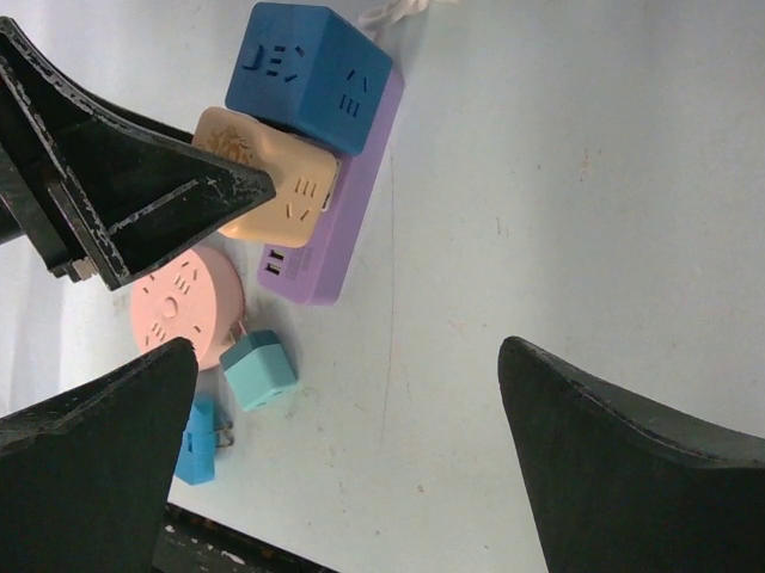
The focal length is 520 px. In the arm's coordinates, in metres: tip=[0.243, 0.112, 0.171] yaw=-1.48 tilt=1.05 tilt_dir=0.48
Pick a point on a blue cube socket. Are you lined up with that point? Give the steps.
Blue cube socket: at (310, 78)
Spot straight below the gripper: (511, 330)
Error right in the image ~ -0.065 m
Error up in the image ~ 0.124 m
Image right, in the arm's axes = (cos(yaw), sin(yaw)) = (cos(-1.48), sin(-1.48)) = (0.091, -0.996)
Image up, in the arm's axes = (-sin(yaw), cos(yaw)) = (0.996, 0.091)
Move = error right * image right + error up * image up = -0.065 * (0.091, -0.996) + 0.124 * (0.996, 0.091) = (0.118, 0.076) m
Goal = tip + move = (0.243, 0.112) + (0.118, 0.076) = (0.361, 0.188) m
Distance to move = sqrt(0.118**2 + 0.076**2) = 0.140 m
Lined up (within 0.02 m)? 0.140 >= 0.02, so no
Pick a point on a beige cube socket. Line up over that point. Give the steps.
Beige cube socket: at (243, 140)
Spot straight below the gripper: (511, 330)
Error right in the image ~ -0.092 m
Error up in the image ~ 0.094 m
Image right, in the arm's axes = (cos(yaw), sin(yaw)) = (cos(-1.48), sin(-1.48)) = (0.091, -0.996)
Image up, in the arm's axes = (-sin(yaw), cos(yaw)) = (0.996, 0.091)
Move = error right * image right + error up * image up = -0.092 * (0.091, -0.996) + 0.094 * (0.996, 0.091) = (0.085, 0.100) m
Goal = tip + move = (0.243, 0.112) + (0.085, 0.100) = (0.328, 0.212) m
Distance to move = sqrt(0.085**2 + 0.100**2) = 0.131 m
Already lined up (within 0.02 m)? 0.131 >= 0.02, so no
